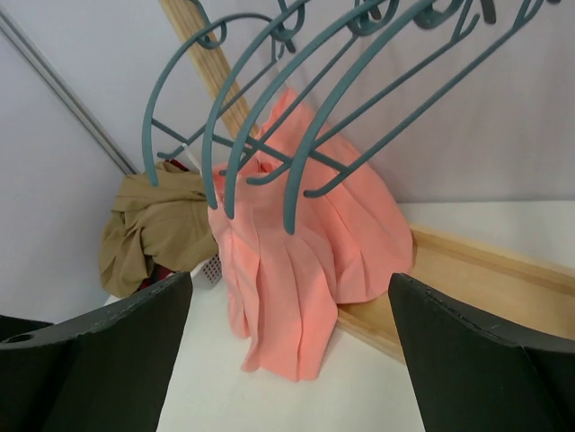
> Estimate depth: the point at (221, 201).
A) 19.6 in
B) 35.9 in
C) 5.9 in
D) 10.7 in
A) 19.6 in
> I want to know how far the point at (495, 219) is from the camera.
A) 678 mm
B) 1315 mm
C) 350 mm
A) 678 mm
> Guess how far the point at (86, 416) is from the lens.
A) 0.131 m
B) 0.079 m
B) 0.079 m
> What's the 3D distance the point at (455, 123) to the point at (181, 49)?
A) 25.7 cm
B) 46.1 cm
B) 46.1 cm
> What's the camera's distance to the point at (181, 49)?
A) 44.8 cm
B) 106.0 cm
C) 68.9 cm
A) 44.8 cm
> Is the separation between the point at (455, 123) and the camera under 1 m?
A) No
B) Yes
B) Yes
